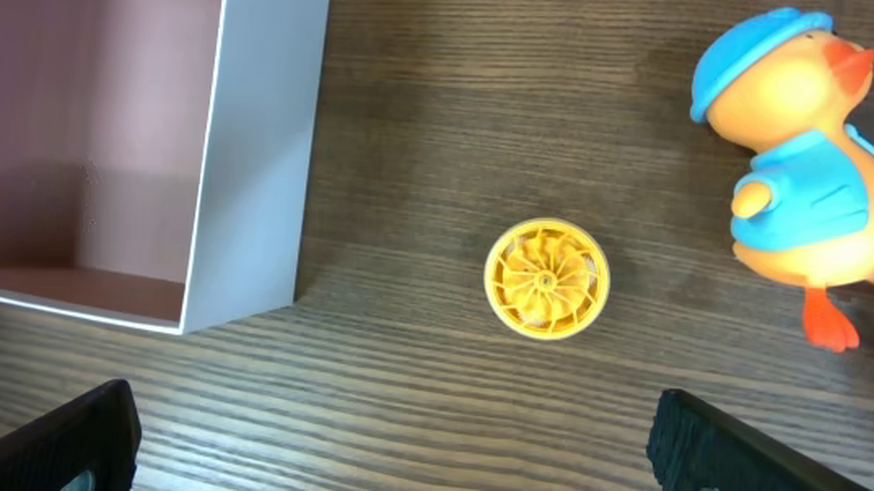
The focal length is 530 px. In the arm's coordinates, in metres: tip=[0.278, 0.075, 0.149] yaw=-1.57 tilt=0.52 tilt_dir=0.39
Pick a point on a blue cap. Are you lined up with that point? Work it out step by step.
Blue cap: pixel (754, 38)
Spot straight below the gripper: (477, 304)
Gap right in the picture: about 0.106 m
Gap up in the picture: about 0.105 m
Picture right, in the arm's axes = (cos(yaw), sin(yaw)) = (cos(-1.57), sin(-1.57)) = (0.001, -1.000)
Picture up, in the arm's axes = (-sin(yaw), cos(yaw)) = (1.000, 0.001)
Move = gap right * picture right + gap up * picture up = 0.106 * (0.001, -1.000) + 0.105 * (1.000, 0.001) = (0.105, -0.106) m
New position = tip + move = (0.278, 0.075) + (0.105, -0.106) = (0.383, -0.031) m
Distance to move = sqrt(0.105^2 + (-0.106)^2) = 0.149 m
Lined up (within 0.02 m)? 0.149 >= 0.02, so no
